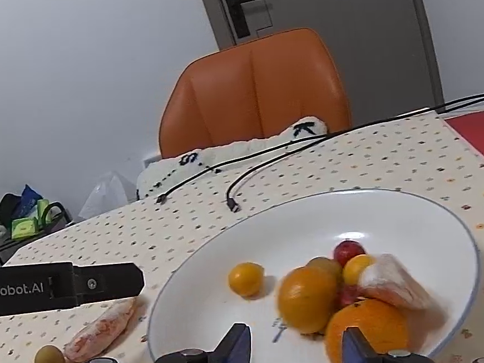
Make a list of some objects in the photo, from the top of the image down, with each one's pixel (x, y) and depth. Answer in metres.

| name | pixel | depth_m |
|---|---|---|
| brown leather chair | [259, 88] | 0.921 |
| red grape | [346, 250] | 0.283 |
| orange fruit | [327, 264] | 0.271 |
| small yellow fruit | [352, 270] | 0.261 |
| orange fruit | [246, 280] | 0.294 |
| red grape | [348, 295] | 0.236 |
| orange fruit | [307, 296] | 0.233 |

